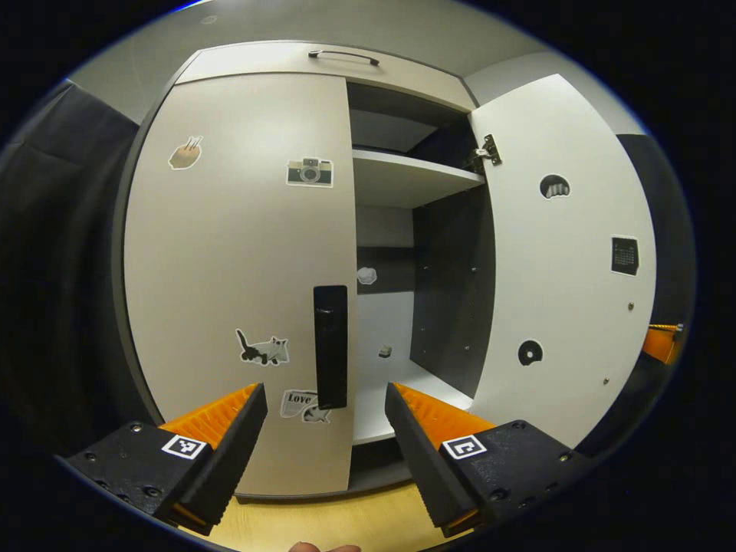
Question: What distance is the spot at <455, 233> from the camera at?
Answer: 441 mm

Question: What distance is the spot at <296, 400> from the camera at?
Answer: 235 mm

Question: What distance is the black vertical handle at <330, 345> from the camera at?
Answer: 205 mm

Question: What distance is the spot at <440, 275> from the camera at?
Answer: 491 mm

